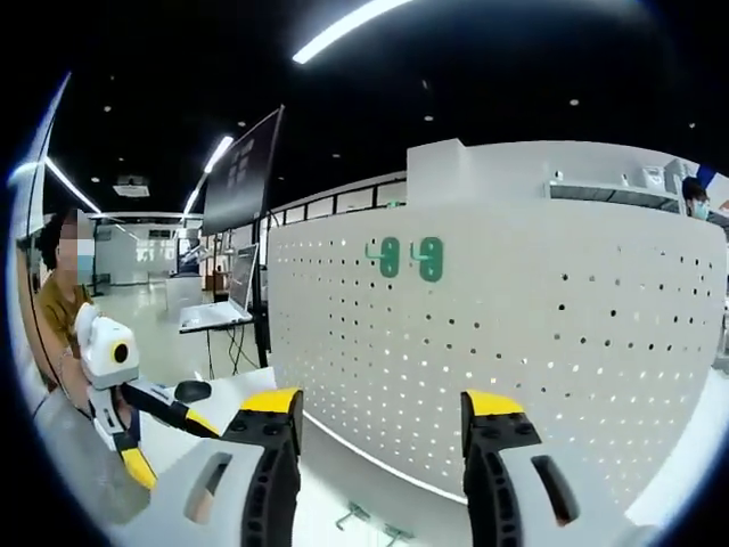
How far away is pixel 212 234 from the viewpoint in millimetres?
795

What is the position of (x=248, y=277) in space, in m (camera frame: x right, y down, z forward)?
(-0.443, -0.010, 0.745)

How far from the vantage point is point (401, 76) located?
5.679ft

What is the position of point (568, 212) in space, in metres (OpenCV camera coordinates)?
(0.159, -0.056, 0.148)

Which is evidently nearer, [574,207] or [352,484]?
[574,207]

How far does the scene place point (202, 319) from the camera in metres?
0.656

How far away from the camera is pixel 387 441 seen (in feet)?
0.933

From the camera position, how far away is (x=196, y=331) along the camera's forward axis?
22.87 inches

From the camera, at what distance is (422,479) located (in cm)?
24.9

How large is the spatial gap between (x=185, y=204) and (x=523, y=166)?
6.136m

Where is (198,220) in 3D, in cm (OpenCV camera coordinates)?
(-407.5, -136.0, 424.8)

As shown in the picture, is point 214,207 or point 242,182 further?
point 214,207

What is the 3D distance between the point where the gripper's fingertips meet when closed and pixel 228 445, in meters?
0.098

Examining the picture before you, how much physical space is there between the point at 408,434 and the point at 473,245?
241 millimetres

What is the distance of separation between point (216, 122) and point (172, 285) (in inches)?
106.74

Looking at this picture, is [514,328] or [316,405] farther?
[316,405]

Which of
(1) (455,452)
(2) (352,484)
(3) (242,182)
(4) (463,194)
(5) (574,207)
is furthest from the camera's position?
(4) (463,194)

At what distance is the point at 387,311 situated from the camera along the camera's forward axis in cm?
27.5

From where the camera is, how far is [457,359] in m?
0.222

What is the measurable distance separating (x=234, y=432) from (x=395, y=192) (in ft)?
12.779

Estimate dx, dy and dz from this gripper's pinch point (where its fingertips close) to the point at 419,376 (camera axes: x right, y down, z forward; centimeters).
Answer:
(3.5, 5.2, 12.3)

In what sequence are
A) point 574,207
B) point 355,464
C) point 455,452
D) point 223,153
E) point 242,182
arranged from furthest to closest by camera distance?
point 223,153 → point 242,182 → point 355,464 → point 455,452 → point 574,207

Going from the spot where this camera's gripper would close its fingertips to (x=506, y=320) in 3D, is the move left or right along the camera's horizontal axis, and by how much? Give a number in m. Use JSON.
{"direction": "right", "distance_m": 0.103}

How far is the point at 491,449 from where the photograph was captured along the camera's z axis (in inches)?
2.27

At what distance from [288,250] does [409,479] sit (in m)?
0.427

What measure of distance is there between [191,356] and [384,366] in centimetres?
287.3

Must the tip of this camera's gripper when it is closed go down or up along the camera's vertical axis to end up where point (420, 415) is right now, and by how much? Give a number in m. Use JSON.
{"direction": "down", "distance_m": 0.104}
